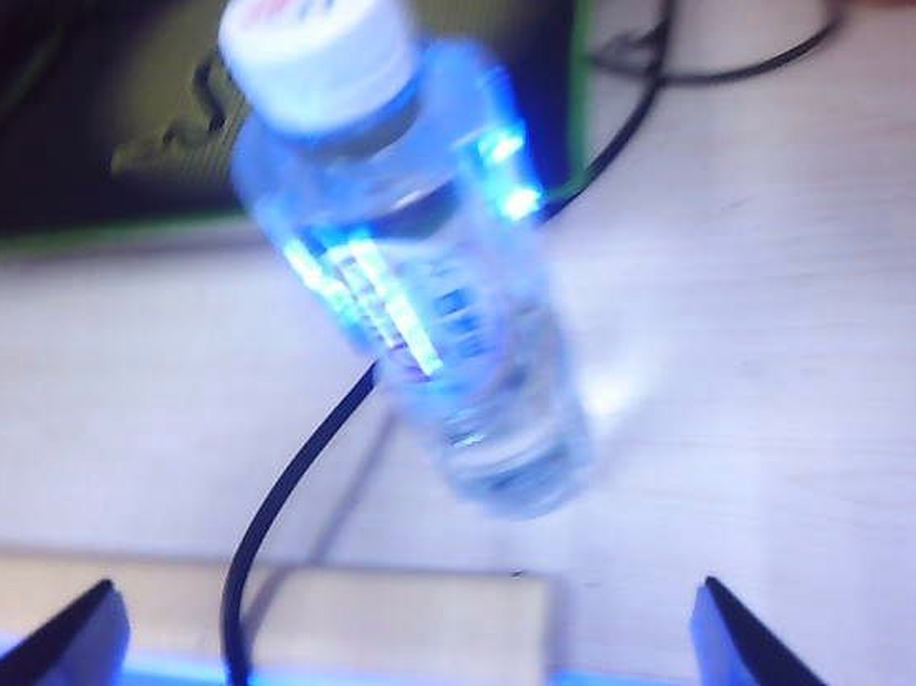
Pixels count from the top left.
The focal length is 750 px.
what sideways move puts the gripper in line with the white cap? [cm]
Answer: left 2 cm
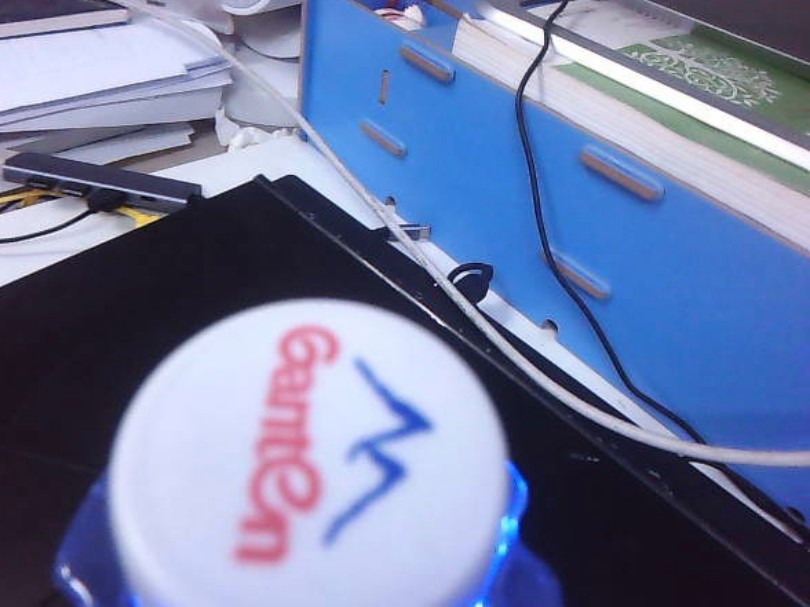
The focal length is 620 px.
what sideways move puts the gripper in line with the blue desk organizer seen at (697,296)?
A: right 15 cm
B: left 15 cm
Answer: A
